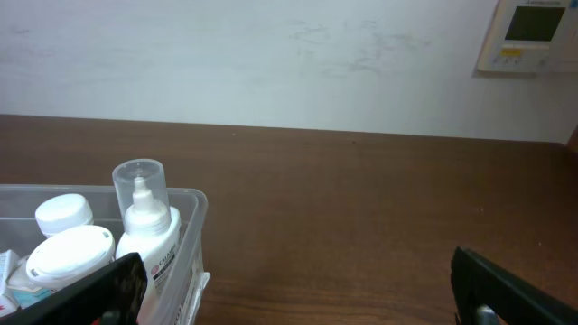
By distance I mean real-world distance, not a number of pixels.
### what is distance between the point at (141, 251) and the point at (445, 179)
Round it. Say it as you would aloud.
Forty-five centimetres.

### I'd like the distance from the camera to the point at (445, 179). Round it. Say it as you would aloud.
Forty-seven centimetres.

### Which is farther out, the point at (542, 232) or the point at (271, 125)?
The point at (271, 125).

